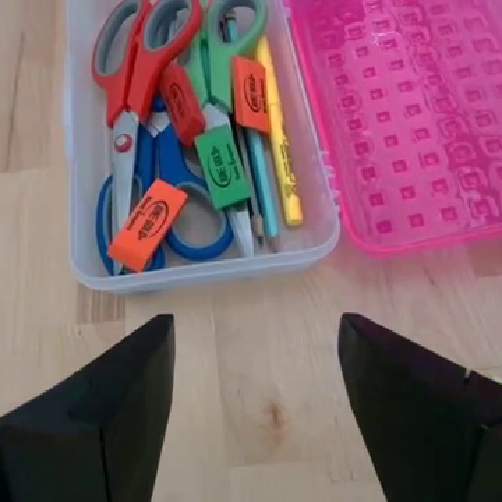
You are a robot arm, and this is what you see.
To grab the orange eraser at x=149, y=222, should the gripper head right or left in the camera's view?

left

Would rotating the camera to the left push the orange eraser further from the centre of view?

no

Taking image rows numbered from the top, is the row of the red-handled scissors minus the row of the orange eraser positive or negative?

negative

